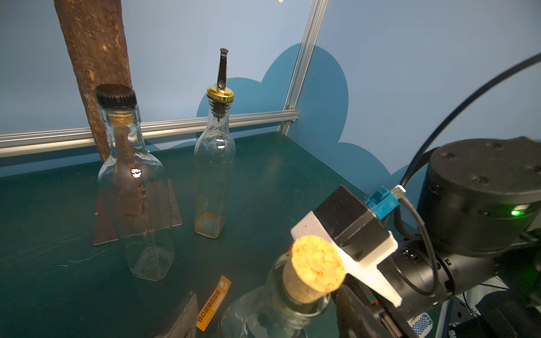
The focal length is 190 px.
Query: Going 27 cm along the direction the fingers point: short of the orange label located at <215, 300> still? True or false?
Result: false
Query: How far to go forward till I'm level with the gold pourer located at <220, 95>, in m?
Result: 0.198
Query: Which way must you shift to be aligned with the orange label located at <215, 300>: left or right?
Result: left
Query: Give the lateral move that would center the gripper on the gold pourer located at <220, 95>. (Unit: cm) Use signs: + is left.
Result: +5.8
